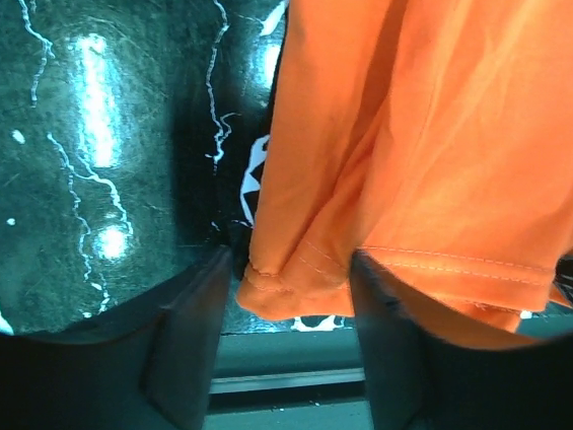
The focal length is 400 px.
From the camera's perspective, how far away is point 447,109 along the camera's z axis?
131 mm

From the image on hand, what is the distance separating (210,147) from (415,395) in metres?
0.098

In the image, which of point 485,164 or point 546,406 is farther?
point 485,164

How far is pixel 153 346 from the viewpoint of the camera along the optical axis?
7.9 cm

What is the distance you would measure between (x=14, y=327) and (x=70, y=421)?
0.118 meters

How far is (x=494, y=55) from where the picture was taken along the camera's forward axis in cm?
12.8

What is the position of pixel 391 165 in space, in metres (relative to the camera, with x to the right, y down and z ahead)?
(0.034, -0.016, 0.126)

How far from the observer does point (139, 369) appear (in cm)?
7.2

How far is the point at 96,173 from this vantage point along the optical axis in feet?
0.436

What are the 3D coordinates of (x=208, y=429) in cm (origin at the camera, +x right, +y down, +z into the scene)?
(-3.7, 10.1, 18.6)

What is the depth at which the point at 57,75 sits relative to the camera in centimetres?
12.0

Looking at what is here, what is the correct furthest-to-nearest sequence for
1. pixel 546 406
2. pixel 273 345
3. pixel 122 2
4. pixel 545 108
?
pixel 273 345
pixel 545 108
pixel 122 2
pixel 546 406

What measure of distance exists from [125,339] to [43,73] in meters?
0.095

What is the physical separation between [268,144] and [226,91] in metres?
0.022

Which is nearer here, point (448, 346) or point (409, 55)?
point (448, 346)

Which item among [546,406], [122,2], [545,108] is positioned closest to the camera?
[546,406]

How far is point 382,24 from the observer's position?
0.400 ft

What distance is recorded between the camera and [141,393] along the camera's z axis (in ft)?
0.242

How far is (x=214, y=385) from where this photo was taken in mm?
185

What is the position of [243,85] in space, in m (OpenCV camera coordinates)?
(-0.014, -0.043, 0.130)

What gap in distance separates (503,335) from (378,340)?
36 mm

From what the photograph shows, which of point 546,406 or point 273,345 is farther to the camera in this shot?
point 273,345
